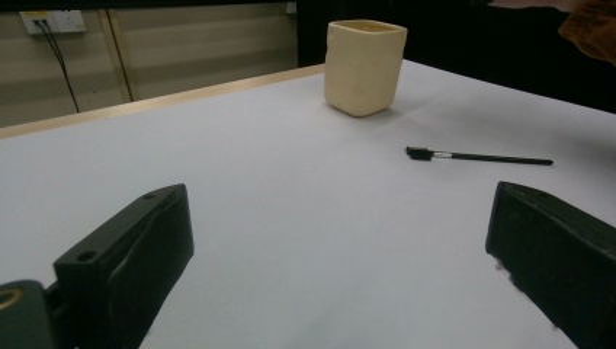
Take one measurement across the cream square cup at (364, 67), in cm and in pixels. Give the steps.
Real size ≈ 9.8 cm
Endpoints: (325, 65), (399, 70)
Size in pixels = sqrt((399 - 325)^2 + (70 - 65)^2) = 74 px
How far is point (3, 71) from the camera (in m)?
1.064
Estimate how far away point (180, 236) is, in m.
0.084
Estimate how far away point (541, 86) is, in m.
0.800
